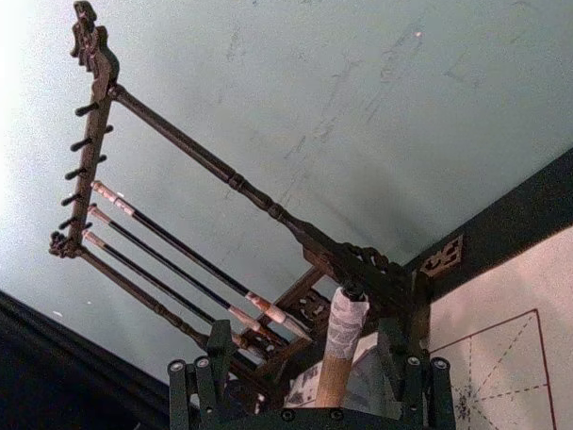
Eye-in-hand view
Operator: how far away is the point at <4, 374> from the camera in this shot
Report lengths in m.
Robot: From the viewpoint of this photo, the point at <4, 374> is 0.893 metres away.
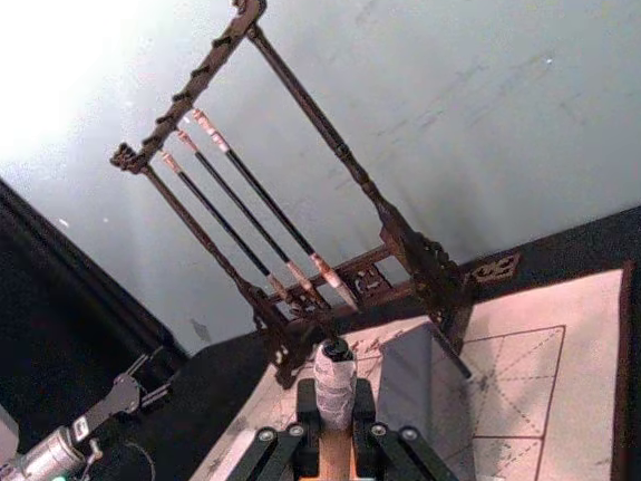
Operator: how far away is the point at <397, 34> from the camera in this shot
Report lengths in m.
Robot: From the viewpoint of this photo, the point at <397, 34> is 0.416 metres away.
